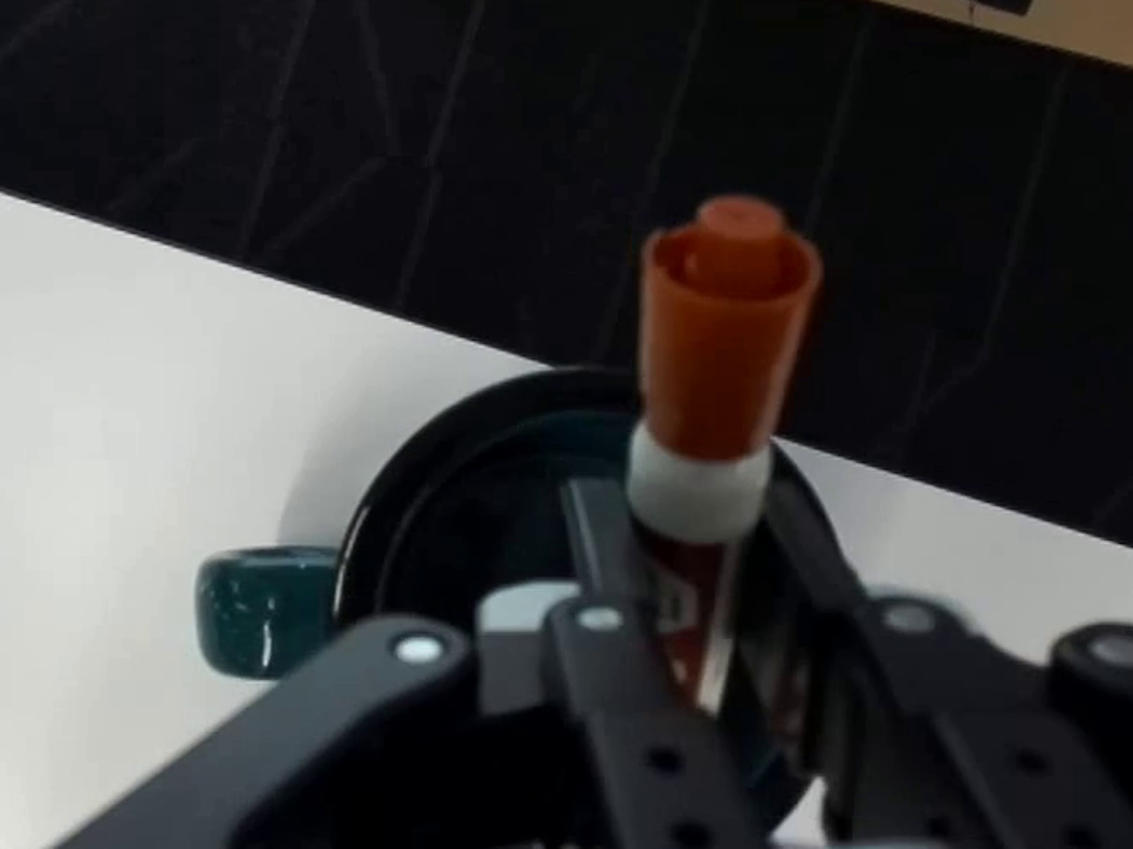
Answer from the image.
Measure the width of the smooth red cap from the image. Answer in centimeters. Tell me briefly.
To fit around the smooth red cap, the fingers should spread 1.8 cm.
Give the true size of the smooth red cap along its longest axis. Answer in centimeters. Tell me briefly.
Taking its longest dimension, the smooth red cap measures about 3.1 cm.
